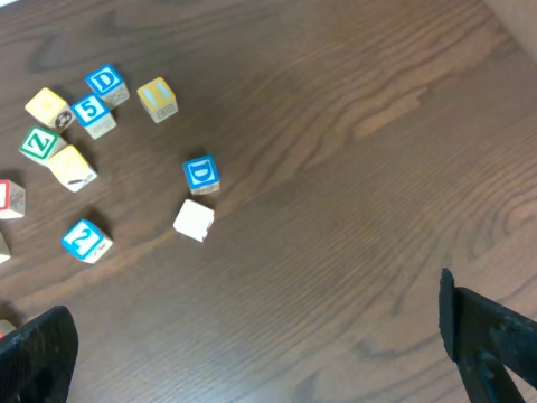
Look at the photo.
Input: How far does the hand have to reach forward to get level with the pale yellow-faced cube at x=158, y=100?
Output: 32.7 centimeters
Input: How far does the hand have to reach forward to get level with the blue-faced cube at x=86, y=242?
Output: 22.3 centimeters
Input: Sideways, where's the pale yellow-faced cube at x=158, y=100 compared to the fingertips?
Output: Left 10.2 centimeters
Input: Is the blue-faced cube at x=86, y=242 leftward or rightward of the gripper?
Output: Left
Input: In the wrist cam, what up/down offset separates the end effector's pointing axis from the pale yellow-faced cube at x=158, y=100?
Output: Up 0.7 centimeters
